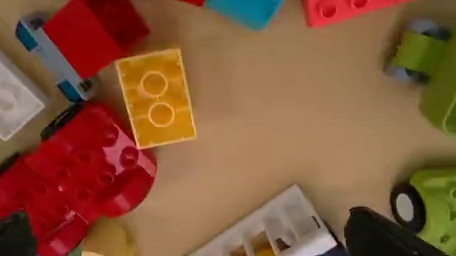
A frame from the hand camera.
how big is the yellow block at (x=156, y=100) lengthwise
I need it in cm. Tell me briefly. About 4.9 centimetres.
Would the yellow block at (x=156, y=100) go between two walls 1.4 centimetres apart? No
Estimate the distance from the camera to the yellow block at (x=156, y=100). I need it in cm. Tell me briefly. Roughly 17.9 centimetres.
